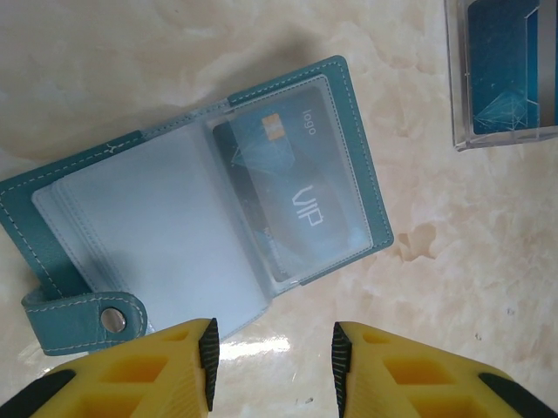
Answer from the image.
1. If you measured from the camera, would pixel (300, 239) or pixel (18, 140) be closer?
pixel (18, 140)
2. If you measured from the camera, would pixel (301, 104) or pixel (433, 57) be closer?
pixel (301, 104)
3. If you measured from the camera, would pixel (394, 25) or pixel (70, 168) be closer?
pixel (70, 168)
4. I want to know how far pixel (314, 281) is from the camera. Give it in millimeters. No need to be exact. Number only.
201
